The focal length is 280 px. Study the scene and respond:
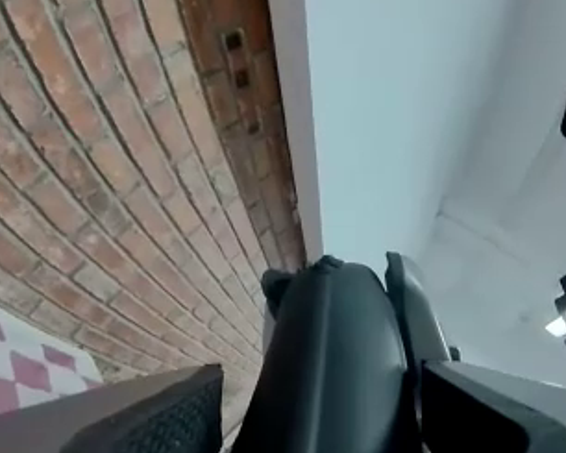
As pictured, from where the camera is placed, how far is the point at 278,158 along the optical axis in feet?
2.404

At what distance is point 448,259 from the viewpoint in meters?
2.392

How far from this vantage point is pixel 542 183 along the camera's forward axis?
1423mm

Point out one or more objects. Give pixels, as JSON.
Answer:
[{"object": "thinner dark ridge", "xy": [409, 306]}]

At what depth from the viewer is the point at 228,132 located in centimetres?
58.7

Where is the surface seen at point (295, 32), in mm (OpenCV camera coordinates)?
(12, -334, 428)

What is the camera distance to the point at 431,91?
0.810m

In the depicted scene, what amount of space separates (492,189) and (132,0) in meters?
2.263

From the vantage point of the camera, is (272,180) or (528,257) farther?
(528,257)

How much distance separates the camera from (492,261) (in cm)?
201.5

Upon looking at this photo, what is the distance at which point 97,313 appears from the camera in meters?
0.574

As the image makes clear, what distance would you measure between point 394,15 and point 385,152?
0.411 m

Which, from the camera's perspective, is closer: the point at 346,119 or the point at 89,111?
the point at 89,111

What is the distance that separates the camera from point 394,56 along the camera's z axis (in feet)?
1.936

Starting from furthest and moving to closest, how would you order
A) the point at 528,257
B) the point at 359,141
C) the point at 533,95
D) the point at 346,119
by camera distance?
1. the point at 528,257
2. the point at 533,95
3. the point at 359,141
4. the point at 346,119

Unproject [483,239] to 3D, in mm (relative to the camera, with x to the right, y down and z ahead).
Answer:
(1680, 106, 1996)

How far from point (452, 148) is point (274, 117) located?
1164 mm

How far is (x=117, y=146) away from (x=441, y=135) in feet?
3.974
